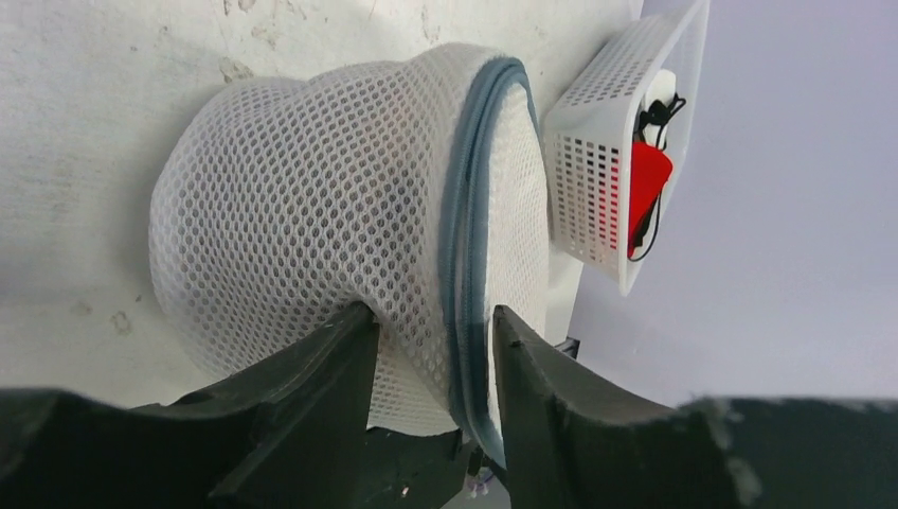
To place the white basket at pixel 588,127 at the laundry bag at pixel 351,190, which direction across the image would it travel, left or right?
left
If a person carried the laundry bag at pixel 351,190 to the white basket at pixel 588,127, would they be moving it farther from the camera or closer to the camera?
farther
